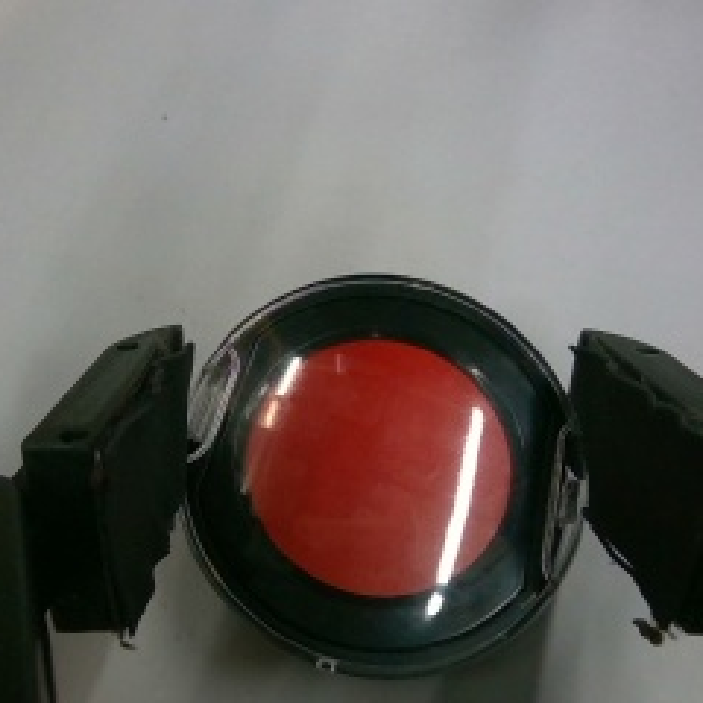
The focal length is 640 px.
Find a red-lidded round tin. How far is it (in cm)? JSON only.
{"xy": [379, 490], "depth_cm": 8.0}
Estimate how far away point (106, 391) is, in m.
0.075
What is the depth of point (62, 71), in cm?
15.7
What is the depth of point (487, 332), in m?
0.089
